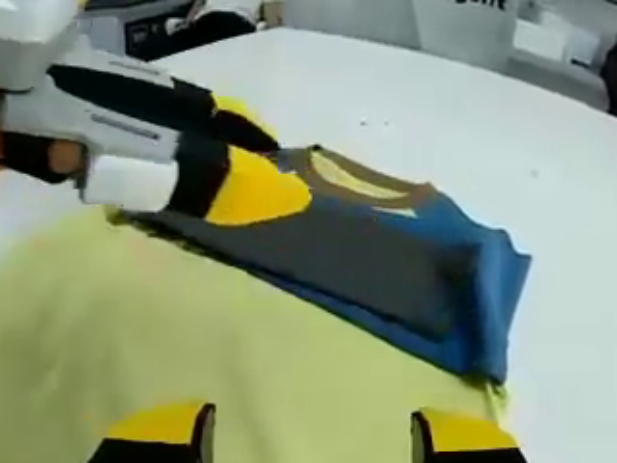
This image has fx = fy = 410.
| distant one of the surface at x=39, y=6, the surface at x=533, y=157 | the surface at x=533, y=157 |
| which farther the surface at x=114, y=132 or the surface at x=338, y=161 | the surface at x=338, y=161 |
| closer to viewer the surface at x=60, y=400 vs the surface at x=157, y=232 | the surface at x=60, y=400 |
| depth of the surface at x=162, y=107 | 17.3 cm |
